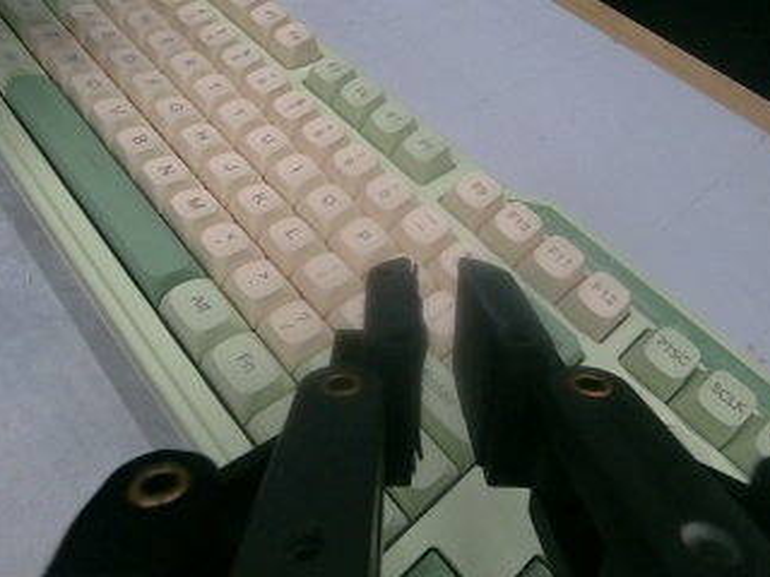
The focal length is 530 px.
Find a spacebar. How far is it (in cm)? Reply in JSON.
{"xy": [152, 256], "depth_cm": 15.9}
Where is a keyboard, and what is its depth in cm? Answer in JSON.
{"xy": [224, 167], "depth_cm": 18.4}
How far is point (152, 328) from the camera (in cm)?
15.3
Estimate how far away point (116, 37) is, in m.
0.219
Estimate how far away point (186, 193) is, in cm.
17.5
